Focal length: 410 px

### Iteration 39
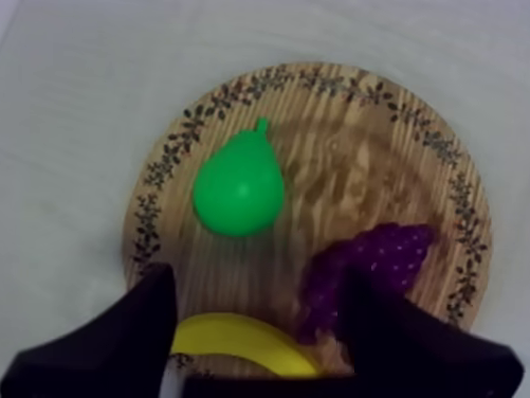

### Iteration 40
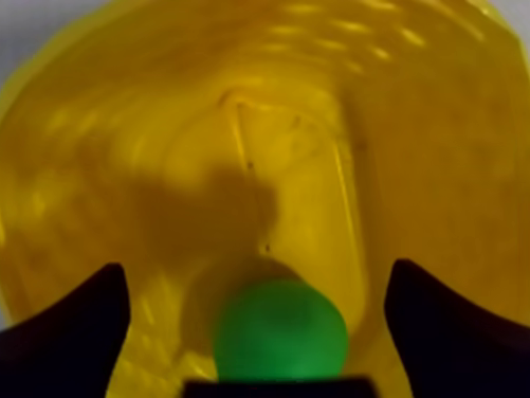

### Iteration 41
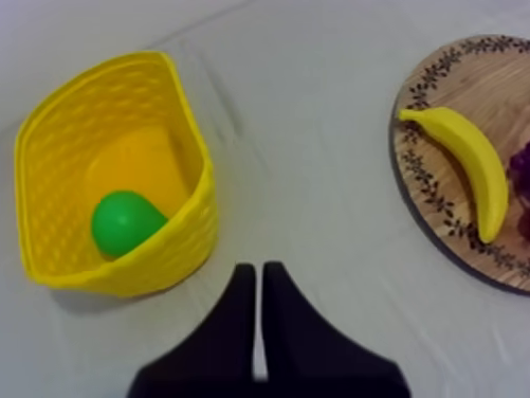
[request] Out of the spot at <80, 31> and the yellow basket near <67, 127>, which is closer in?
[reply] the yellow basket near <67, 127>
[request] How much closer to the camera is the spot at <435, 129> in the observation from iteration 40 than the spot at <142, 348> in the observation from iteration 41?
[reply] 21.9 centimetres
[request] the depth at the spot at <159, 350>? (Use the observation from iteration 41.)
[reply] 37.6 centimetres
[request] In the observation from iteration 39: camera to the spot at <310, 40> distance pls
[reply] 35.8 centimetres
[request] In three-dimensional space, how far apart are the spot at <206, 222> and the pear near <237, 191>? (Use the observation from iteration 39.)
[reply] 3.6 centimetres
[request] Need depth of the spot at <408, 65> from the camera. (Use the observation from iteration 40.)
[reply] 15.1 centimetres
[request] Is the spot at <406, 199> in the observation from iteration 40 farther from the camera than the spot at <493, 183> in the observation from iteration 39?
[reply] no
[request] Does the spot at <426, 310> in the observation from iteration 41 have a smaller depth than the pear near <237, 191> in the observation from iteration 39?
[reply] no
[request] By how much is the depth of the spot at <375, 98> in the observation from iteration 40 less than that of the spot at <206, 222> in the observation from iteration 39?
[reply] 11.9 centimetres
